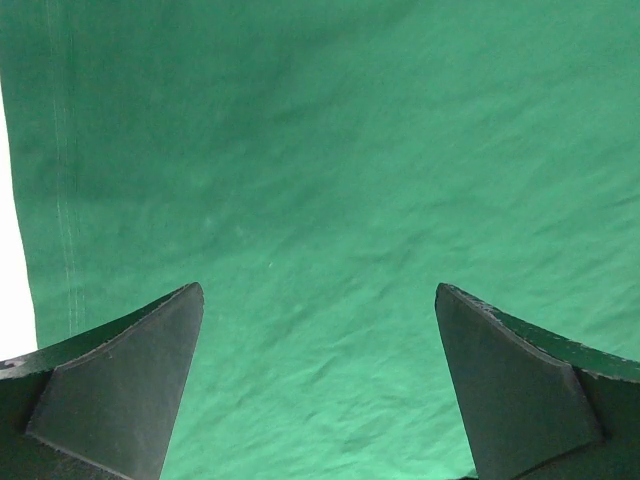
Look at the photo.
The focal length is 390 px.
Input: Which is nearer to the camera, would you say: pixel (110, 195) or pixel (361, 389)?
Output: pixel (110, 195)
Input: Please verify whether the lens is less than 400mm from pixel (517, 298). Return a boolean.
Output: True
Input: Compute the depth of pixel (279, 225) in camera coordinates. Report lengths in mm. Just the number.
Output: 207
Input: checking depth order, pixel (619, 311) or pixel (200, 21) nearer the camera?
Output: pixel (200, 21)
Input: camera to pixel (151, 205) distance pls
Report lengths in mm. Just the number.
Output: 185
